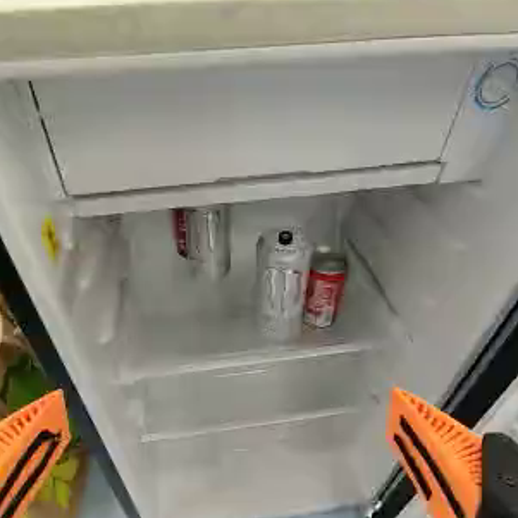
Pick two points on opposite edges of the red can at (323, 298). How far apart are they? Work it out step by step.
Real size ≈ 10.9 cm
Endpoints: (319, 328), (331, 250)
Size in the image = √((331 − 319)² + (328 − 250)²) = 79 px
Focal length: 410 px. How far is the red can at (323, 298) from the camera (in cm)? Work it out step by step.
Depth = focal length × real size / size in the image = 410 × 10.9 / 79 = 56.6 cm
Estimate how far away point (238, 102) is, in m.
0.301
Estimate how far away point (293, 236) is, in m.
0.478
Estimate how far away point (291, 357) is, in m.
0.526
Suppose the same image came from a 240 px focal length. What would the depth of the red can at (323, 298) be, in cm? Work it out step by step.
Depth = focal length × real size / size in the image = 240 × 10.9 / 79 = 33.1 cm
